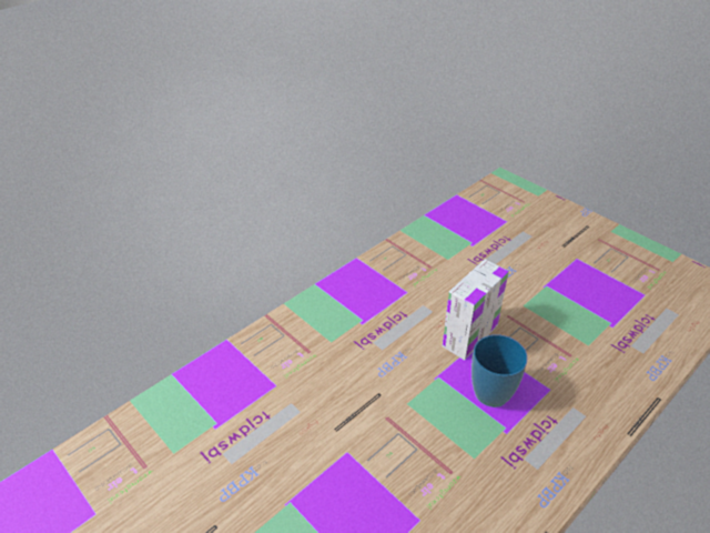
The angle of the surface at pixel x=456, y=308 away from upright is 0 deg.
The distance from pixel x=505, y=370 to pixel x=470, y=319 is 8.6cm.
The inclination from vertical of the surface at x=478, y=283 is 90 deg.
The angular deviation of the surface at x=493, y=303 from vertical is 0 deg.
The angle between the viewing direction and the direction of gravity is 48 deg.
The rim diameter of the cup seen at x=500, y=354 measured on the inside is 6.5cm.
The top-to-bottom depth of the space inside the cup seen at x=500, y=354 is 7.6cm.
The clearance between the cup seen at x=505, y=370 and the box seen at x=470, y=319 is 3.1cm.
